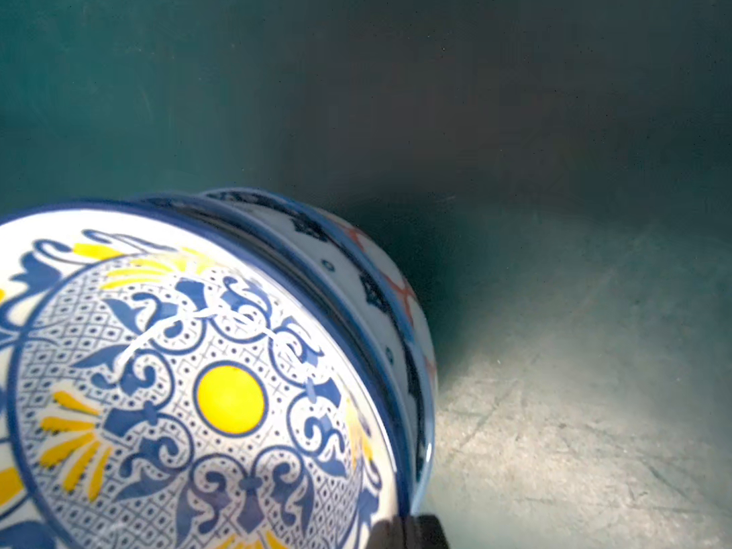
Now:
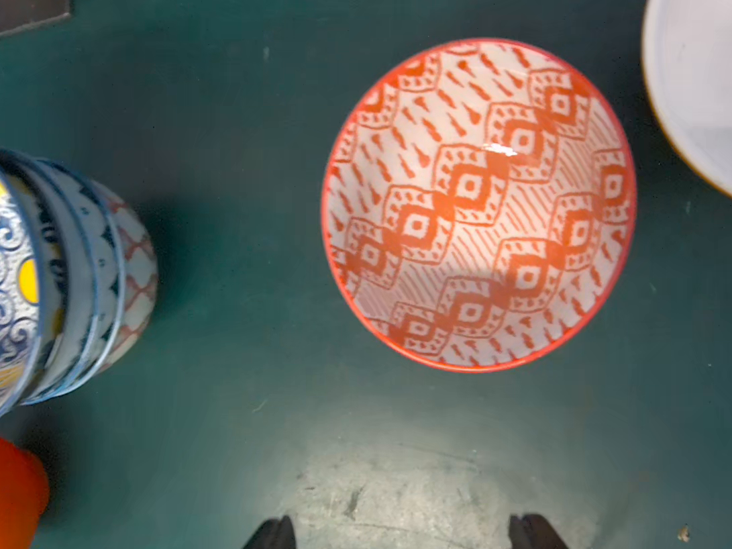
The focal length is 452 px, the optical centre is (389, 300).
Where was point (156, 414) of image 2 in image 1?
hidden
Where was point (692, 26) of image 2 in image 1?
out of view
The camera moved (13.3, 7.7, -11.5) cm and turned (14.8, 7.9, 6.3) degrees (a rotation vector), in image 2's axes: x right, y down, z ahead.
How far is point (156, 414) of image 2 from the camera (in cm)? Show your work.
In image 1: hidden, so can't triangulate
Estimated depth ≈ 28.7 cm
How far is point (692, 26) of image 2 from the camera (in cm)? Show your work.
In image 1: out of view, so can't triangulate
Estimated depth ≈ 18.2 cm
